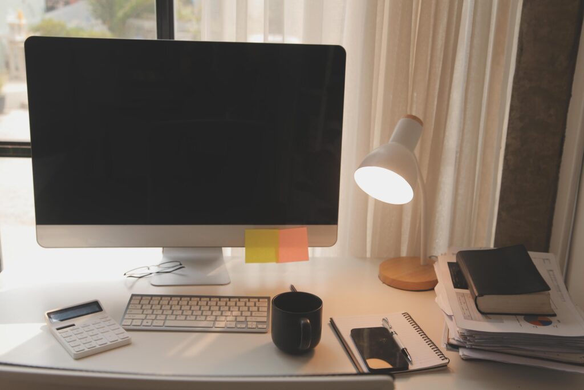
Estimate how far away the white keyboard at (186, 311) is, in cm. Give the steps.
Edge pixels: (124, 311), (269, 314)
Physical size ≈ 29.1 cm
Apparent size = √((269 − 124)² + (314 − 311)²) = 145 px
Focal length ≈ 490 px
Distance from the camera = focal length × physical size / apparent size = 490 × 29.1 / 145 = 98.3 cm
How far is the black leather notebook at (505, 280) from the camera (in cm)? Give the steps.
Edge pixels: (456, 253), (555, 314)
Physical size ≈ 22.4 cm
Apparent size = √((555 − 456)² + (314 − 253)²) = 116 px
Distance from the camera = focal length × physical size / apparent size = 490 × 22.4 / 116 = 94.6 cm
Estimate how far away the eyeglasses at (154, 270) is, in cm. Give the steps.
Edge pixels: (123, 275), (183, 264)
Physical size ≈ 14.8 cm
Apparent size = √((183 − 123)² + (275 − 264)²) = 61 px
Distance from the camera = focal length × physical size / apparent size = 490 × 14.8 / 61 = 118.9 cm
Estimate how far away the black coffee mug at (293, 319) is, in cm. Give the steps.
Edge pixels: (296, 291), (296, 355)
Physical size ≈ 11.2 cm
Apparent size = 355 − 291 = 64 px
Distance from the camera = focal length × physical size / apparent size = 490 × 11.2 / 64 = 85.8 cm
